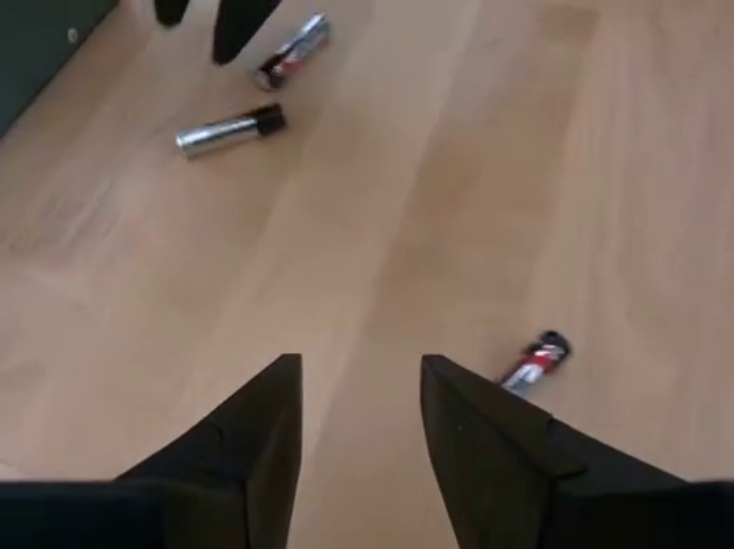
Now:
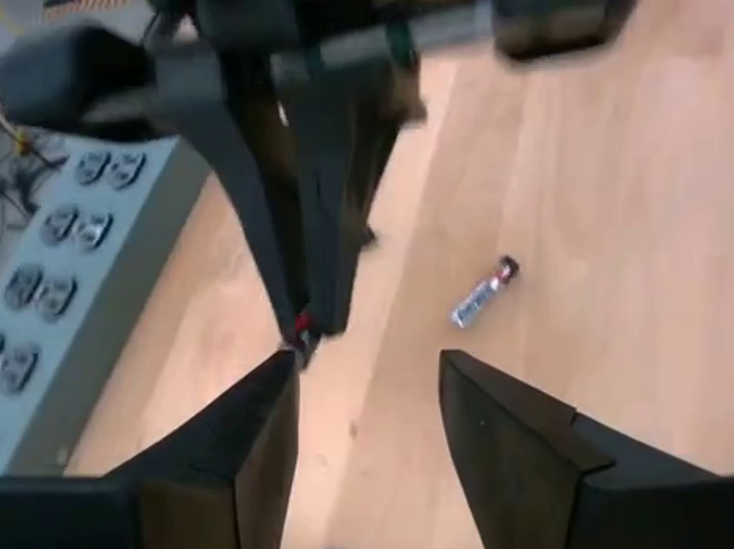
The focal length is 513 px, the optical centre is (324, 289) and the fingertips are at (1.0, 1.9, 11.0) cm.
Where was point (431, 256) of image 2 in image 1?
[420, 298]
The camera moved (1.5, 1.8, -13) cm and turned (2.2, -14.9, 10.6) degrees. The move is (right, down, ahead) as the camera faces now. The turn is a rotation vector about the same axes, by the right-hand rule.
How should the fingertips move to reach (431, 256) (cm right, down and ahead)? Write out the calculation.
Match in image 1: (420, 298)
Lens distortion: small
With the camera's turn undone = (420, 298) rotated by (-2.2, 14.9, -10.6) degrees = (570, 287)
Shift in x = 570 - 431 = 139 px
Pixels from centre = 570 - 324 = 246 px
Depth = (focal length * move right - pixels from centre * move ahead) / shift = (513 * 1.5 - 246 * (-13)) / 139 = (769.5 - (-3198)) / 139 = 3967.5 / 139 = 28.5 cm
Right of the camera = (x - centre x) * depth / focal length = (431 - 324) * 28.5 / 513 = 5.9 cm
Down from the camera = (y - centre y) * depth / focal length = (256 - 289) * 28.5 / 513 = -1.8 cm
Offset = (right, down, depth) - fingertips = (5.9, -1.8, 28.5) - (1.0, 1.9, 11.0) = (4.9, -3.7, 17.5) cm
Between the fingers? no
